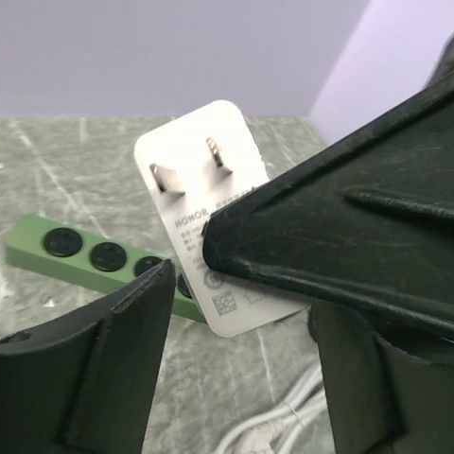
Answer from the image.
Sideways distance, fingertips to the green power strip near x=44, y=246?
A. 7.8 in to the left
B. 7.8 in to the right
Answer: A. 7.8 in to the left
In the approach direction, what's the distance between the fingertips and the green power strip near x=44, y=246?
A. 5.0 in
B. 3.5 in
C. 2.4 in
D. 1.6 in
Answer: A. 5.0 in
